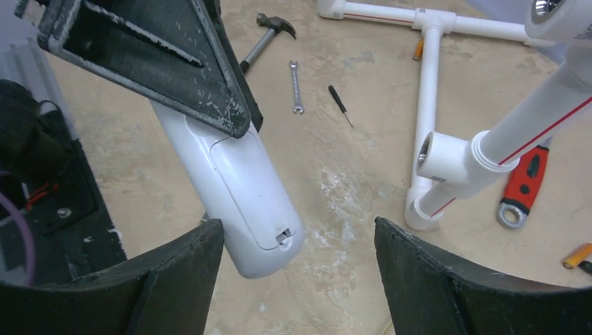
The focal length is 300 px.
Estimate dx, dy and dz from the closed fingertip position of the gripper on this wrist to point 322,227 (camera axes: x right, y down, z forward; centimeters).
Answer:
(2.8, 4.4, 23.1)

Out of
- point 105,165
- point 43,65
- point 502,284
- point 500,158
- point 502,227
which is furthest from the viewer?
point 43,65

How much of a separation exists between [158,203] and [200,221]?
0.227ft

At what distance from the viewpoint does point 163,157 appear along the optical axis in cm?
43.0

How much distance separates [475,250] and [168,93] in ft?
1.24

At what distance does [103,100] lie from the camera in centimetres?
47.8

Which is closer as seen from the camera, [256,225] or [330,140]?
[256,225]

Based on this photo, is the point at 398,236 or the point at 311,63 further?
the point at 311,63

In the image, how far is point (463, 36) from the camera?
527 millimetres

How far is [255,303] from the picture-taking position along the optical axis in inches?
13.46

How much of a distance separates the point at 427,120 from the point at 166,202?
370 mm

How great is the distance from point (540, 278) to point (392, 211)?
181 millimetres

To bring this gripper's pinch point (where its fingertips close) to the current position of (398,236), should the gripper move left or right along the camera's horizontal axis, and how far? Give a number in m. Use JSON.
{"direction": "right", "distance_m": 0.038}

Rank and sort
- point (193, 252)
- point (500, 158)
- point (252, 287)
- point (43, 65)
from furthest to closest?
point (43, 65)
point (252, 287)
point (500, 158)
point (193, 252)

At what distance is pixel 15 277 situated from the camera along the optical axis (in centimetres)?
35.8

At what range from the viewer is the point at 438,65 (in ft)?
1.63

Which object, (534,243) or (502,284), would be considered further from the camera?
(534,243)

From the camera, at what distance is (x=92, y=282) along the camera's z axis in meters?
0.07

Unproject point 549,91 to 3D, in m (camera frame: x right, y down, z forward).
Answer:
(0.124, -0.040, 0.150)

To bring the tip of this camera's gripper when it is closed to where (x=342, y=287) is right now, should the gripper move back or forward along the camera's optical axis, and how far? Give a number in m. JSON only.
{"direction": "forward", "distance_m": 0.199}

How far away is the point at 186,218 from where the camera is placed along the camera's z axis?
38.8 centimetres

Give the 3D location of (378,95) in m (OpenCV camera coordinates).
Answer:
(0.120, -0.119, 0.472)

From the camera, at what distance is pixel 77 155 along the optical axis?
0.43 m

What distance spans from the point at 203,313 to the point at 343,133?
0.36 meters

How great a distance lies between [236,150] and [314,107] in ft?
1.09

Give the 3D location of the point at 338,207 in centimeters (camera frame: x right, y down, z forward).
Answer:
(4.7, 4.6, 39.1)

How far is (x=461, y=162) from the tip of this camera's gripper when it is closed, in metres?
0.15
